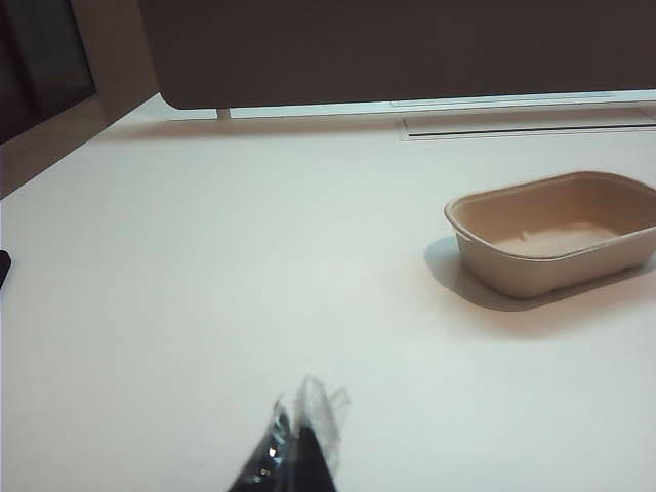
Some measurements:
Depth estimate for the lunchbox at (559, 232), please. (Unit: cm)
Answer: 43.6 cm from the camera.
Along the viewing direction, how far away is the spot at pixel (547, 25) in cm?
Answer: I'd say 72.6 cm.
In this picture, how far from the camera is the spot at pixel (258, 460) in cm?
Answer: Depth: 25.2 cm.
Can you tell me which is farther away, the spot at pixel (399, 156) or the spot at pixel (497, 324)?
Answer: The spot at pixel (399, 156) sits farther back.
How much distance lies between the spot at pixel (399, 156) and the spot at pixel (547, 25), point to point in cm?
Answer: Straight line: 33.9 cm.
